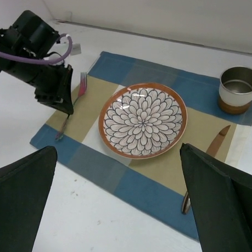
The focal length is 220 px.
<question>Check whether the plate at (143, 120) lies right of the TCP.</question>
<answer>yes</answer>
<question>How far in front of the end effector tip, along its axis, is the plate at (143, 120)? Write numbers in words.</question>
<answer>twenty-six centimetres</answer>
